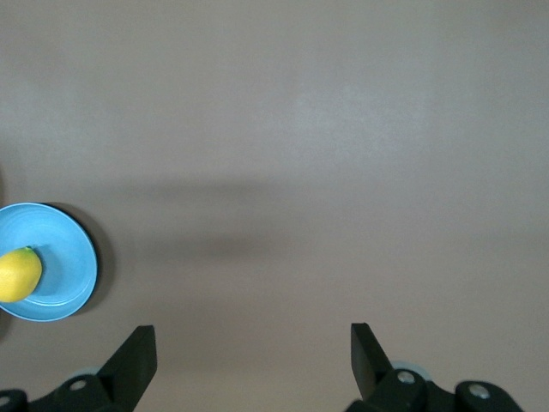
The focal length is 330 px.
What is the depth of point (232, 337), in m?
0.557
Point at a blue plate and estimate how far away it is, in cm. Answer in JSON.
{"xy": [39, 227], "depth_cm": 52.5}
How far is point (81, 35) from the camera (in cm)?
48.6
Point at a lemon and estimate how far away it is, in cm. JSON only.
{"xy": [20, 263], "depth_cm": 49.3}
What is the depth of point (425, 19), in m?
0.469
